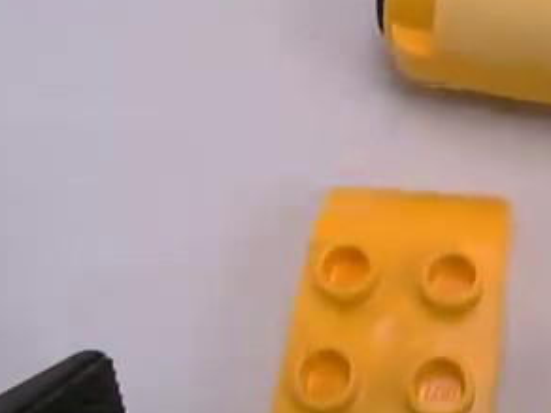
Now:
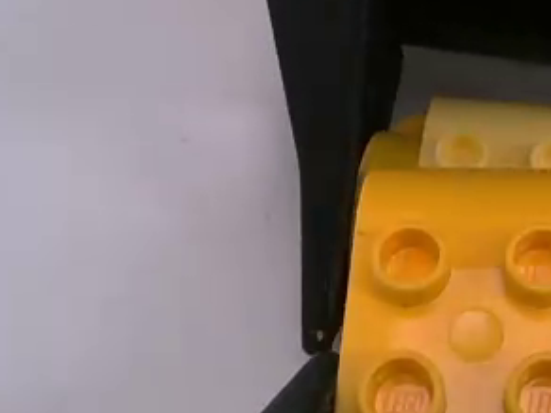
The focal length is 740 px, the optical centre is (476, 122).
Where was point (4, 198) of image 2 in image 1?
out of view
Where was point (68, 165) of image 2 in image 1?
out of view
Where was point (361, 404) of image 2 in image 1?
moved
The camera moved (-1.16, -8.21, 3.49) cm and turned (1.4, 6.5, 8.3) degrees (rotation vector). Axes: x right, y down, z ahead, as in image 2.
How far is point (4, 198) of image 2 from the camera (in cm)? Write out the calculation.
Match in image 1: out of view, so can't triangulate
Estimated depth ~ 16.7 cm
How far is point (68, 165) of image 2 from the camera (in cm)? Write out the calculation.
Match in image 1: out of view, so can't triangulate
Estimated depth ~ 17.2 cm
